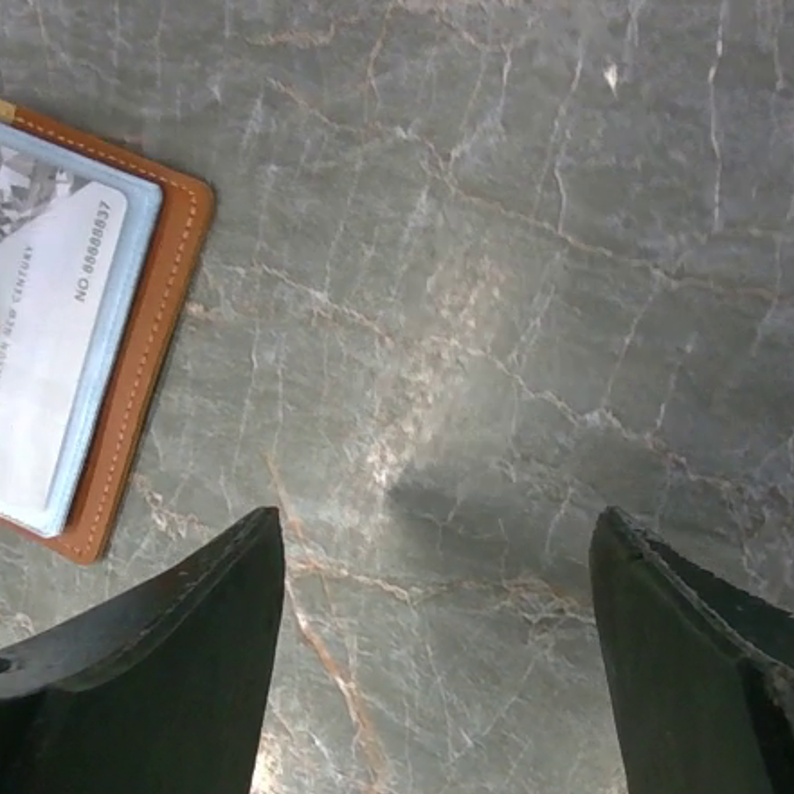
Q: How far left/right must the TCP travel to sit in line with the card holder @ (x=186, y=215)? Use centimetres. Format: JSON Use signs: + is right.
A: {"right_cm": -6.0}
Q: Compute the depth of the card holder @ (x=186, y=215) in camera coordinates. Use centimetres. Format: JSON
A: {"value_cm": 18.4}
